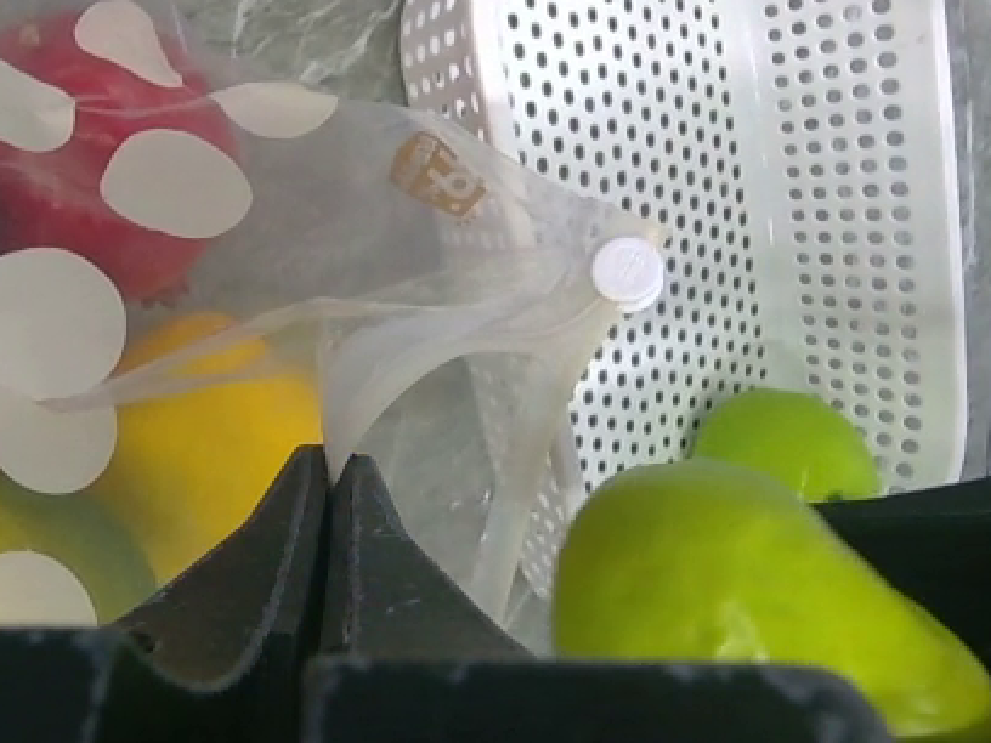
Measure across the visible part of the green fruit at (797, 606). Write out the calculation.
Actual size ~ 8.7 cm
Edges: (569, 535), (980, 663)
Size in pixels = sqrt((980 - 569)**2 + (663 - 535)**2) = 430 px
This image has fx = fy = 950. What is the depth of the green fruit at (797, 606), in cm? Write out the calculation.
Depth = focal length * actual size / size in pixels = 950 * 8.7 / 430 = 19.2 cm
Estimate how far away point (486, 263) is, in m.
0.215
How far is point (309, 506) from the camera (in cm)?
11.7
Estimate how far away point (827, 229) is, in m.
0.453
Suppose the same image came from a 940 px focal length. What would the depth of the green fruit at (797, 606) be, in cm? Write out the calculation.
Depth = focal length * actual size / size in pixels = 940 * 8.7 / 430 = 19.0 cm
